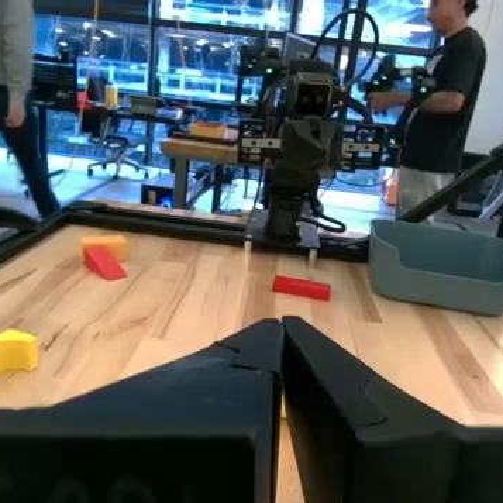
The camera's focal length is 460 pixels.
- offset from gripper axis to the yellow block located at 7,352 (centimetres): left by 20.4, down by 15.1
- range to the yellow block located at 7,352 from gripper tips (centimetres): 34.7
